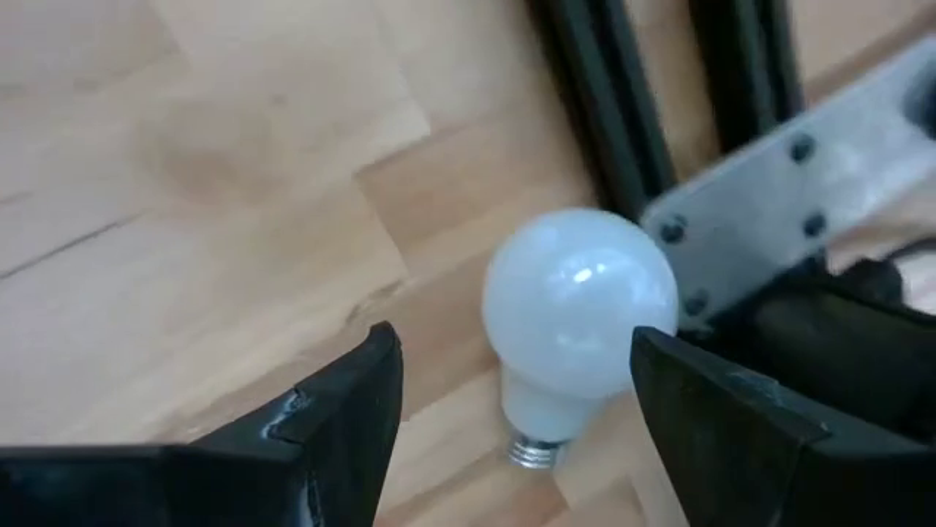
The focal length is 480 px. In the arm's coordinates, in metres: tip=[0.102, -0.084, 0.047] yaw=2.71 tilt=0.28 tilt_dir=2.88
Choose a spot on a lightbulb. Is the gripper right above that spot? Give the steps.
Lightbulb: at (579, 284)
Spot straight below the gripper: (449, 258)
Error right in the picture ≈ 0.028 m
Error up in the picture ≈ 0.003 m
Picture right, in the arm's axes = (cos(yaw), sin(yaw)) = (cos(2.71), sin(2.71)) = (-0.908, 0.418)
Picture up, in the arm's axes = (-sin(yaw), cos(yaw)) = (-0.418, -0.908)
Move = error right * picture right + error up * picture up = 0.028 * (-0.908, 0.418) + 0.003 * (-0.418, -0.908) = (-0.027, 0.009) m
Target = tip + move = (0.102, -0.084) + (-0.027, 0.009) = (0.075, -0.075) m
Distance to move = sqrt((-0.027)^2 + 0.009^2) = 0.028 m
Lined up (within 0.02 m)? 0.028 >= 0.02, so no
